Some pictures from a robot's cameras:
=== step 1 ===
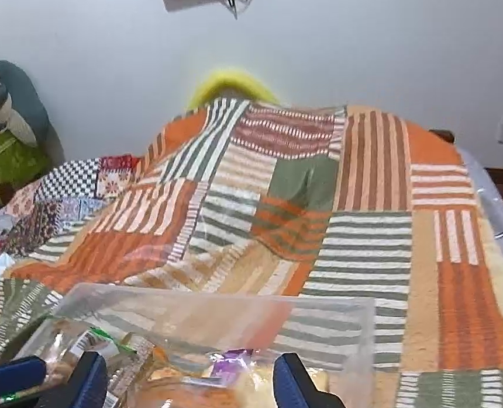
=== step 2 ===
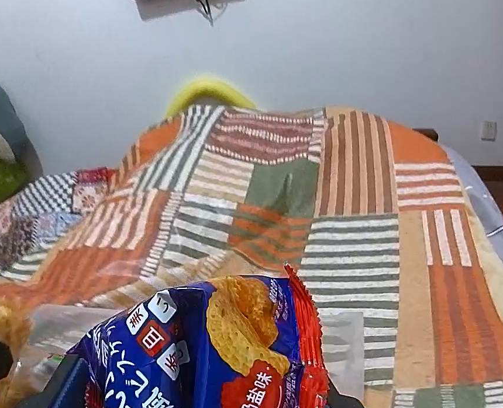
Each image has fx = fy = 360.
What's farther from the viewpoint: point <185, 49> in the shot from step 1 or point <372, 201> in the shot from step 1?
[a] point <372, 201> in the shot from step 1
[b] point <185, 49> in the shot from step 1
[b] point <185, 49> in the shot from step 1
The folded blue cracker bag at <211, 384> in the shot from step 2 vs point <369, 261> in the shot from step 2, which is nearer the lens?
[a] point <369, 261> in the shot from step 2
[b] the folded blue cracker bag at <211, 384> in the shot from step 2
[b] the folded blue cracker bag at <211, 384> in the shot from step 2
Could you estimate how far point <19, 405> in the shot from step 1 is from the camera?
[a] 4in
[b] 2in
[a] 4in
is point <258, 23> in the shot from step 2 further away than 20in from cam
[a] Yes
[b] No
[a] Yes
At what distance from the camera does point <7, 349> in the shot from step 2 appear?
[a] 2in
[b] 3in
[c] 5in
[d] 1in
[c] 5in
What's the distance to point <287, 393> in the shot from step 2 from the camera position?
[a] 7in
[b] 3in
[b] 3in
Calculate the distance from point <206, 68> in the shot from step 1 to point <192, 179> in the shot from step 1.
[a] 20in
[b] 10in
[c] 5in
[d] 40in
[d] 40in
